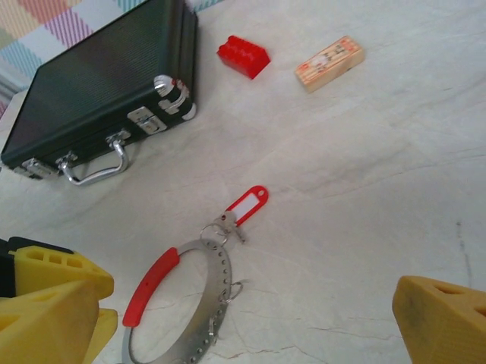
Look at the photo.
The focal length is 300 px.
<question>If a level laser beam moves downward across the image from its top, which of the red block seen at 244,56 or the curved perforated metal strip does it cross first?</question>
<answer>The red block</answer>
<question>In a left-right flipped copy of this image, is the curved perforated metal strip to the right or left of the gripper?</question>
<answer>Right</answer>
